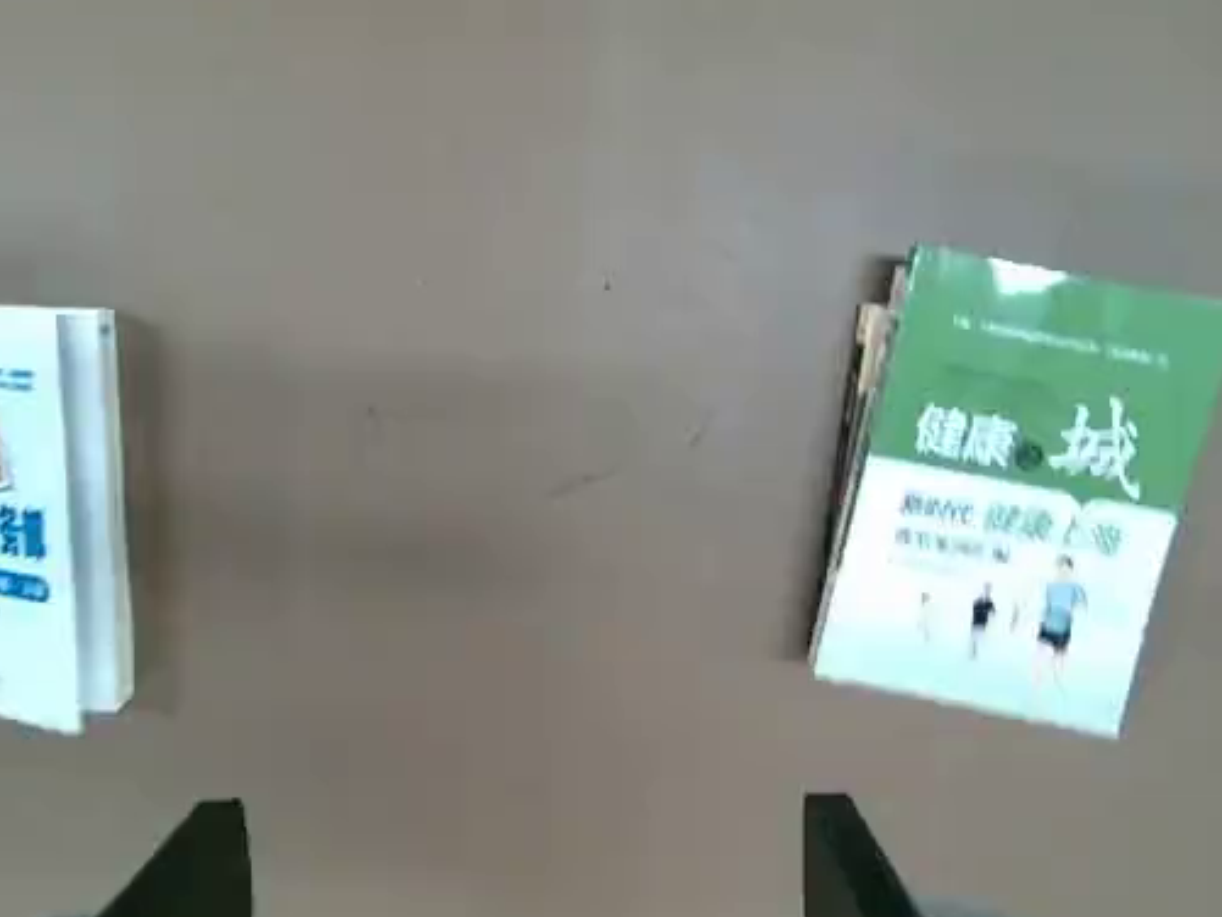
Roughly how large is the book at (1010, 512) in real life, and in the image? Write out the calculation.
Real span ≈ 24.2 cm
Endpoints: (954, 704), (1081, 276)
Apparent span = sqrt((1081 - 954)^2 + (704 - 276)^2) = 446 px
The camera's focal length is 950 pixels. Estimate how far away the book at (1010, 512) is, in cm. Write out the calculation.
Depth = focal length * real span / apparent span = 950 * 24.2 / 446 = 51.5 cm
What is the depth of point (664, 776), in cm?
58.3
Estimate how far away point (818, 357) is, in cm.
53.5
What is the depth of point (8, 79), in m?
0.526
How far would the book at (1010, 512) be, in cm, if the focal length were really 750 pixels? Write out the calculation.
Depth = focal length * real span / apparent span = 750 * 24.2 / 446 = 40.7 cm
